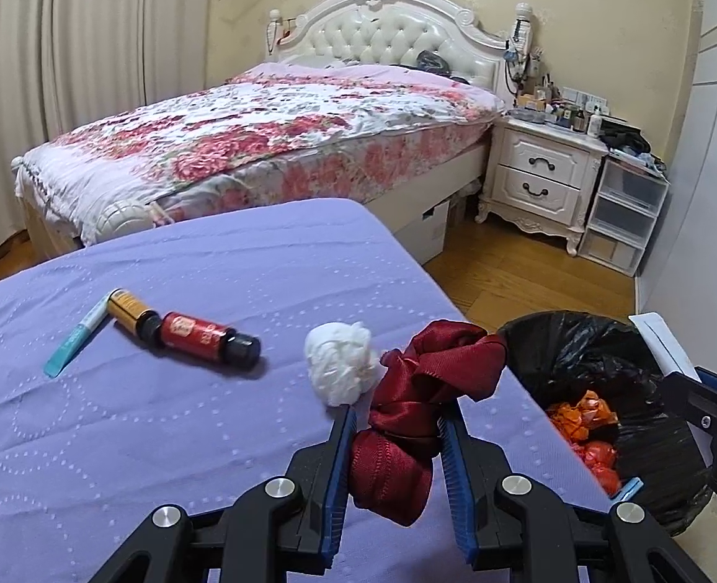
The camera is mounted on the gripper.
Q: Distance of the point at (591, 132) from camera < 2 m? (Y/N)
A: Y
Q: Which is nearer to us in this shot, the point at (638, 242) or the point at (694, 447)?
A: the point at (694, 447)
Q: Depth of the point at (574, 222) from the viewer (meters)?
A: roughly 1.55 m
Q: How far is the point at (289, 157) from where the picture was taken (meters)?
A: roughly 0.72 m
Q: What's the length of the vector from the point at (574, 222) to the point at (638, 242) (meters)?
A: roughly 0.34 m
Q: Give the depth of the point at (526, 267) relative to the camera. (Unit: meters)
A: roughly 1.52 m
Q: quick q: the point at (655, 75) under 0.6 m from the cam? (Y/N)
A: N
